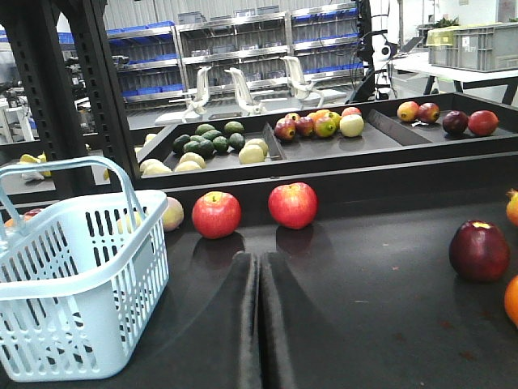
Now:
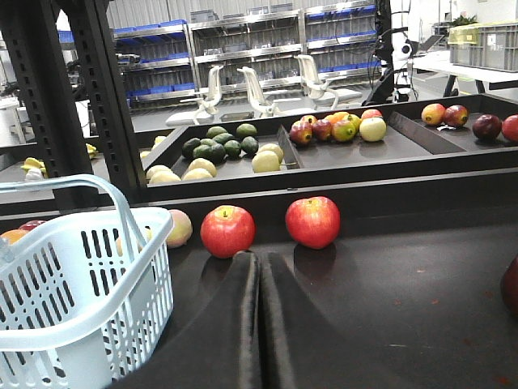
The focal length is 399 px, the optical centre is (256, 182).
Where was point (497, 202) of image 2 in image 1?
[457, 187]
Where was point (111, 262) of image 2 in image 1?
[112, 240]
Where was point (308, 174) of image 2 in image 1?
[290, 165]
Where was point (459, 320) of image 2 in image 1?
[414, 281]
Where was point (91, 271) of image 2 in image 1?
[95, 248]
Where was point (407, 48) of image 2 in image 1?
[386, 49]
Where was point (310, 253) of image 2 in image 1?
[290, 233]
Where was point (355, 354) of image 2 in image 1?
on the gripper
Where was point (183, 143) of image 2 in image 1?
[173, 139]
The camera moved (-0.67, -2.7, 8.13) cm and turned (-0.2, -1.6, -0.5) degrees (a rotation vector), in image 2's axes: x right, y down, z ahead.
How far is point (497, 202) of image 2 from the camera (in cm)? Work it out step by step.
Match in image 1: (457, 187)
Lens distortion: small
Corrected for the turn = (457, 187) rotated by (0.2, 1.6, 0.5) degrees = (471, 187)
Parallax in x = 471 - 497 = -26 px
Pixels from centre = 471 - 256 = 215 px
Depth = (focal length · move right - pixels from centre · move ahead) / parallax = (399 · (-0.67) - 215 · 8.13) / (-26) = (-267.33 - 1747.95) / (-26) = -2015.28 / (-26) = 77.5 cm
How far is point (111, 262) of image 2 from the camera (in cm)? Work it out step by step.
Match in image 1: (112, 240)
Lens distortion: small
Corrected for the turn = (112, 240) rotated by (0.2, 1.6, 0.5) degrees = (124, 237)
Parallax in y = 237 - 262 = -25 px
Pixels from centre = 237 - 182 = 55 px
Depth = (focal length · move down - pixels from centre · move ahead) / parallax = (399 · (-2.7) - 55 · 8.13) / (-25) = (-1077.3 - 447.15) / (-25) = -1524.45 / (-25) = 61.0 cm
